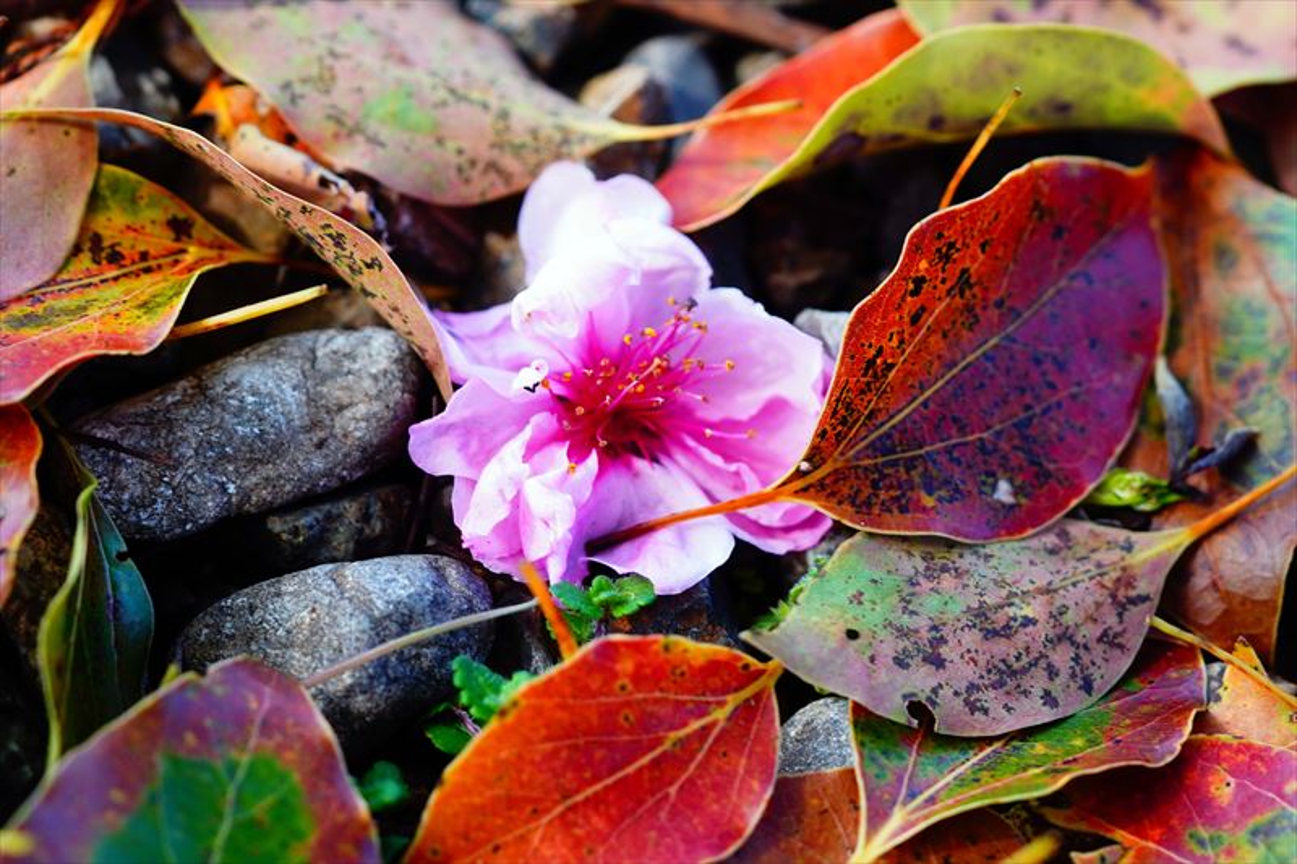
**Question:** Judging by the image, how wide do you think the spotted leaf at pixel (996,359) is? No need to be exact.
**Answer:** about 1 inch

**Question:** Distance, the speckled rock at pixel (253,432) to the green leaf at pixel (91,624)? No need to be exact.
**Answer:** about 1 inch

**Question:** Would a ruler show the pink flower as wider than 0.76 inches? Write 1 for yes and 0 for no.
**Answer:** 1

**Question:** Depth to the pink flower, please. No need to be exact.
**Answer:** about 7 inches

